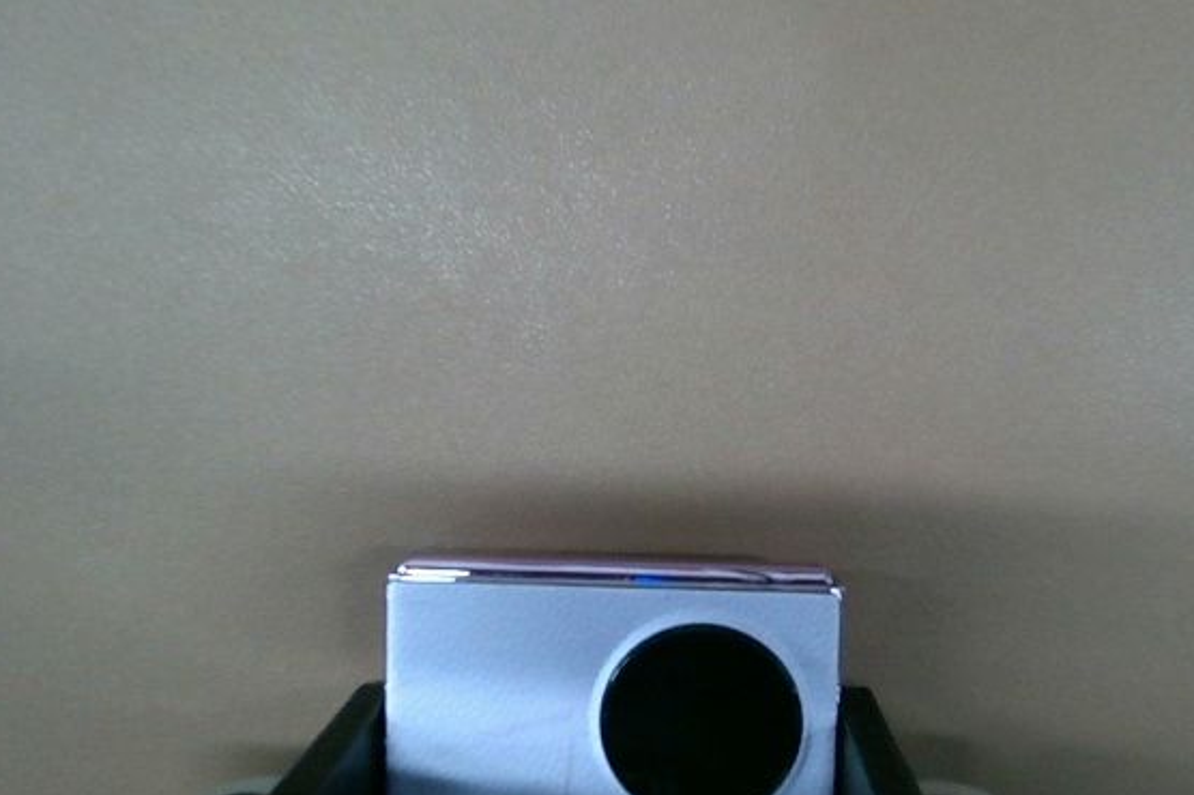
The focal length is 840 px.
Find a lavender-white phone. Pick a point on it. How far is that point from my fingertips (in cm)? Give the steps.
Where the fingertips would meet: pixel (616, 715), depth ≈ 16.4 cm
Lavender-white phone: pixel (615, 701), depth ≈ 12.6 cm
Ahead = object depth − fingertip depth = 12.6 − 16.4 = -3.8 cm
Right of the fingertips ≈ 0.2 cm
Down from the fingertips ≈ -1.6 cm
Total distance = √(ahead² + right² + down²) = √((-3.8)² + 0.2² + (-1.6)²) = 4.1 cm
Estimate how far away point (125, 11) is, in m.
0.145
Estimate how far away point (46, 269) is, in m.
0.145
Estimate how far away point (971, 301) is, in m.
0.157
